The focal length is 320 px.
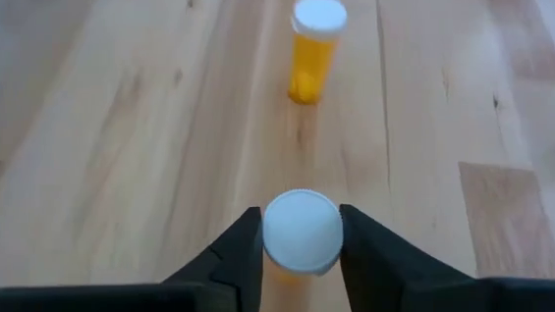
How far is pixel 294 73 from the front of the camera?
0.197 meters

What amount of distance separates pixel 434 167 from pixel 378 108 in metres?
0.051

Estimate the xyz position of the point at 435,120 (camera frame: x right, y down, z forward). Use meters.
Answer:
(0.102, -0.023, 0.209)

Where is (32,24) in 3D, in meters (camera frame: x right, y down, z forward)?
(-0.181, -0.098, 0.230)

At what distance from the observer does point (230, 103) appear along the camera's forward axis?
8.12 inches

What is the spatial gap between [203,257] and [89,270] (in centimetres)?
11.9

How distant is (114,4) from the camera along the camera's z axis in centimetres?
24.5

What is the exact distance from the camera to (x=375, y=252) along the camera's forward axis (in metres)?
0.074

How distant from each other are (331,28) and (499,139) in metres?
0.134

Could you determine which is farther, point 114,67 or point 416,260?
point 114,67

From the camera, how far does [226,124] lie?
0.651 feet

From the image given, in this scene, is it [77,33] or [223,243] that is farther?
[77,33]

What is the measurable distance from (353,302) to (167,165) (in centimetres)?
13.2

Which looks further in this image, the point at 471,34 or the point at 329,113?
the point at 471,34

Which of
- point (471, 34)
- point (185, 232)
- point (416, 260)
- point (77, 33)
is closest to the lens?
point (416, 260)

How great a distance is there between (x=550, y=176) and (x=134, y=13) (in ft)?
0.995

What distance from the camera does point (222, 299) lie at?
5.6 cm

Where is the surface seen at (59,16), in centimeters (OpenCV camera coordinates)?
(-16.4, -10.6, 23.6)

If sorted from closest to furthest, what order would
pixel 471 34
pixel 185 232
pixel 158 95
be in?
pixel 185 232
pixel 158 95
pixel 471 34

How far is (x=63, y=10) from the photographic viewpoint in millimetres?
239

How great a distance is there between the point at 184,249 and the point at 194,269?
4.14 inches

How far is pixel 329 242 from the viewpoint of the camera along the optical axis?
0.096 m

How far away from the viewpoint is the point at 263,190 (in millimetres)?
179
